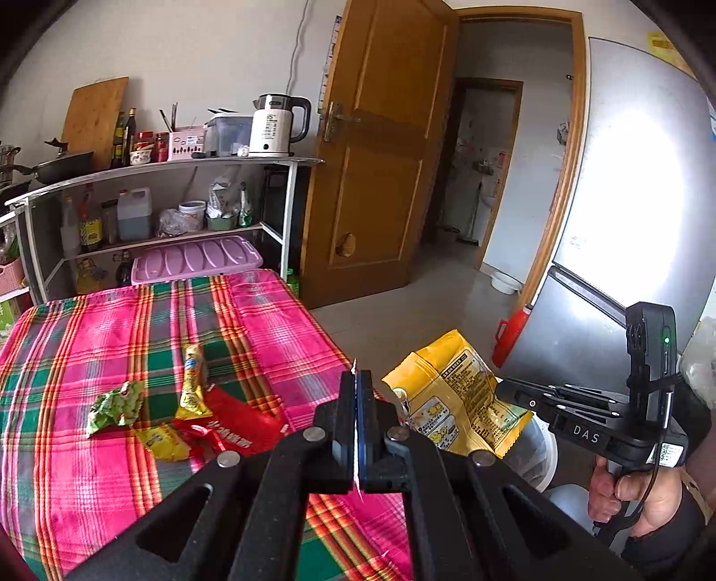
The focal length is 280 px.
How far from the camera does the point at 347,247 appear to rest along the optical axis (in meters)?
1.319

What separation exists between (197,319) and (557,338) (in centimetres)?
82.3

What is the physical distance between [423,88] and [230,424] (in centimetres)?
156.6

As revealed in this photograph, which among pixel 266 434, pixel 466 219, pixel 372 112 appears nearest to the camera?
pixel 266 434

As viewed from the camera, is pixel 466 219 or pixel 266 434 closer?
pixel 266 434

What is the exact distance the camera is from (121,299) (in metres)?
0.350

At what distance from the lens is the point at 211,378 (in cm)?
27.6

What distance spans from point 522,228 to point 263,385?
97.73 inches

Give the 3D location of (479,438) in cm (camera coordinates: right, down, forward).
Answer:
(9.9, 10.3, 18.3)

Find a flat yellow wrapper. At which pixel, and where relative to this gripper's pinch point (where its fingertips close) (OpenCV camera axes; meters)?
[164,443], offset (-0.157, 0.078, 0.037)

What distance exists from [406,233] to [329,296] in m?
0.585

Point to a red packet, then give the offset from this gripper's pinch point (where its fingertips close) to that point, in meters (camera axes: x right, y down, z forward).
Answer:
(237, 429), offset (-0.110, 0.081, 0.097)

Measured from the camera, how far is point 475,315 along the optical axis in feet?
5.483

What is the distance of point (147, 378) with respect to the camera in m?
0.247

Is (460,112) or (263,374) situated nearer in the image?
(263,374)

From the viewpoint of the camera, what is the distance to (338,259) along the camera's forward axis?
4.340 feet

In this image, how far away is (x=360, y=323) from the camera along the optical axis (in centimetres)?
135.5

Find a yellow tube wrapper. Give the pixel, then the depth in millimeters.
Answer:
(193, 380), 234 millimeters

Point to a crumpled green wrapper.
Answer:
[115,407]

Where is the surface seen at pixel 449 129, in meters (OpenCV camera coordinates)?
(1.020, -1.893, 2.357)

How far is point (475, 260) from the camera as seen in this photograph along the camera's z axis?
9.049 feet
